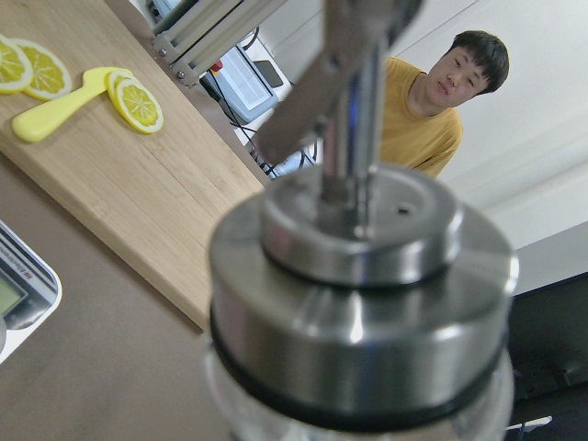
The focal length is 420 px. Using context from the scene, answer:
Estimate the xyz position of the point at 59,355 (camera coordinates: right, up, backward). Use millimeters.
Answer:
(-156, -90, -280)

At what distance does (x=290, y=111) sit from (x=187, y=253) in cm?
28.5

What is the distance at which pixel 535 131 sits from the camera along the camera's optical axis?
7.427 ft

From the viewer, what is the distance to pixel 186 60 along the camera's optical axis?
1.748ft

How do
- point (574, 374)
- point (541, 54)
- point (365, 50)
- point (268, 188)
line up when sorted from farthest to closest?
1. point (541, 54)
2. point (574, 374)
3. point (268, 188)
4. point (365, 50)

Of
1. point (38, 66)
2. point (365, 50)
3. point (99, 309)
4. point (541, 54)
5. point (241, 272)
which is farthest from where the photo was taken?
point (541, 54)

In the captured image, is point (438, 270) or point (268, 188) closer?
point (438, 270)

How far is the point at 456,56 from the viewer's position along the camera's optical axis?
134.4 cm

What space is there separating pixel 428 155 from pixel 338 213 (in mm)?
1601

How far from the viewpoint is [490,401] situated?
166 mm

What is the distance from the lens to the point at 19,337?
0.246m

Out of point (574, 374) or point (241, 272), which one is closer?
point (241, 272)

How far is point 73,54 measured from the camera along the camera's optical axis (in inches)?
15.49

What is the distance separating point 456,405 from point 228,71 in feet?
2.716

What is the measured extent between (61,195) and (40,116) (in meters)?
0.063

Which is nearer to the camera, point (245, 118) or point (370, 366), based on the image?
point (370, 366)

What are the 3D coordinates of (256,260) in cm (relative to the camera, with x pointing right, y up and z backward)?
(-1.3, -1.4, -14.4)

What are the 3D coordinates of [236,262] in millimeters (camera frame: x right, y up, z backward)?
(-20, -15, -145)

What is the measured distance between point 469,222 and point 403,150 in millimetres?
1500

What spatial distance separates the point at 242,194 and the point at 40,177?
0.238m

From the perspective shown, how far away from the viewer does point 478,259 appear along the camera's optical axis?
0.465 feet

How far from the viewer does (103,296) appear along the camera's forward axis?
32.6cm

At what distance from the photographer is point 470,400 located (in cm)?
14.7
